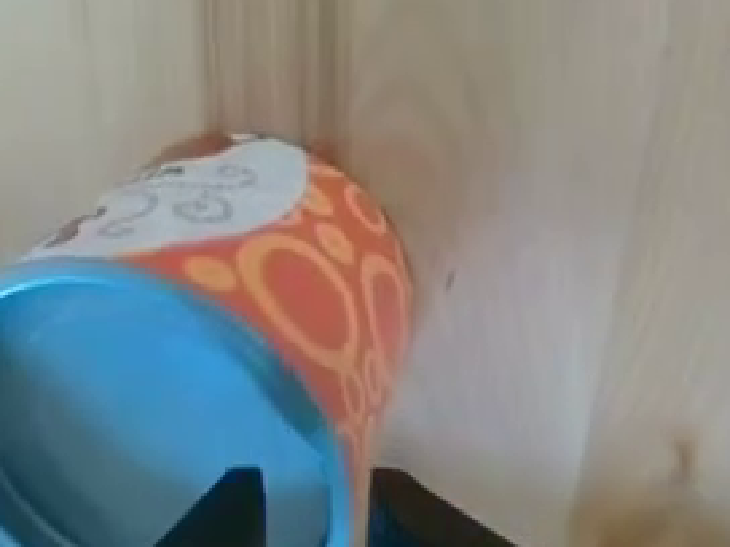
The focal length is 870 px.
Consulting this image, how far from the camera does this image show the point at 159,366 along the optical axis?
11.9 centimetres

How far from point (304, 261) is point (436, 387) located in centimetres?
5.4

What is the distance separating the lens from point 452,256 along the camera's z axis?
6.20 inches

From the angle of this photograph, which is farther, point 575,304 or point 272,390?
point 575,304

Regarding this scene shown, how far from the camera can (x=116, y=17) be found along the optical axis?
15.4cm

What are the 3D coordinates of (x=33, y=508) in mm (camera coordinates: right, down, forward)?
(-54, 38, 134)

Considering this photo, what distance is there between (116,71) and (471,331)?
0.265 ft

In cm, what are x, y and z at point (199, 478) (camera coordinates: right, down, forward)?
(-2.5, 3.1, 12.8)

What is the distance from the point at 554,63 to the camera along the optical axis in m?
0.141

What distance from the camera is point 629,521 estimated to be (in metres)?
0.171

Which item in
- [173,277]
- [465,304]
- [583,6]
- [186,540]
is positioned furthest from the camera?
[465,304]

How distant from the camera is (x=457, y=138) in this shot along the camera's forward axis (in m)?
0.149

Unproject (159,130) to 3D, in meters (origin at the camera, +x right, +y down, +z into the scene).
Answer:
(-0.039, -0.027, 0.161)

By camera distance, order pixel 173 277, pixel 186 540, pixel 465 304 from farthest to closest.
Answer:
pixel 465 304 > pixel 173 277 > pixel 186 540

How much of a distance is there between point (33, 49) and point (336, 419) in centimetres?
9.8

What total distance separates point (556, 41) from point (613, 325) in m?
0.049

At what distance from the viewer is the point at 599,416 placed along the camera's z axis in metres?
0.163

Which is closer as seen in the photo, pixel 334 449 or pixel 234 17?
pixel 334 449

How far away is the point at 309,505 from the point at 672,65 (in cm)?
8.4

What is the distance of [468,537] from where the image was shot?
0.082 metres

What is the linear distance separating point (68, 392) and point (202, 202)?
3.5 centimetres

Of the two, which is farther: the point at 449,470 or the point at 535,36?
the point at 449,470

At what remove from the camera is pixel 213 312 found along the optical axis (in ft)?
0.351
